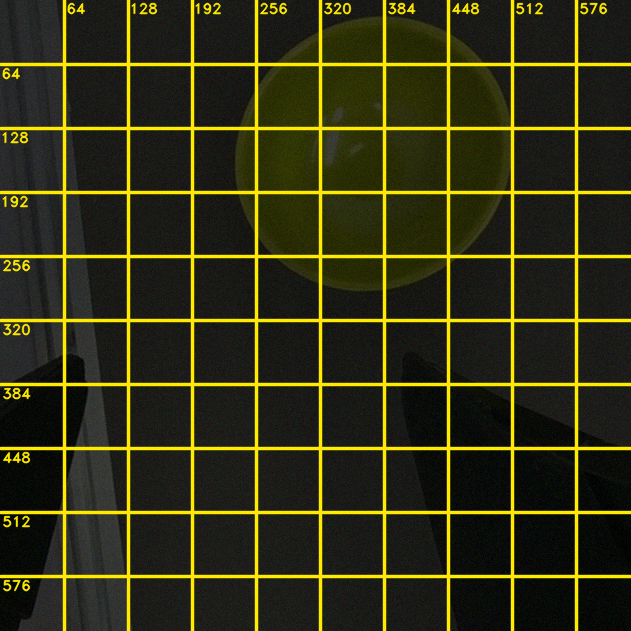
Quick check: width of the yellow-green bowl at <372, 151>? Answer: 4.4 inches
